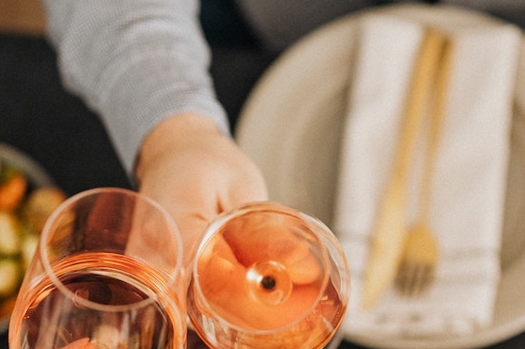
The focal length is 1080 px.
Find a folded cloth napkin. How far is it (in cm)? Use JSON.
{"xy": [451, 174], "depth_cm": 78.2}
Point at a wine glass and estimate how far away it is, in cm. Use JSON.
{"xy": [103, 328], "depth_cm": 51.5}
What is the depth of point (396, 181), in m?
0.779
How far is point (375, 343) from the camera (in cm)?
75.2
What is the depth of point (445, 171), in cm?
78.4
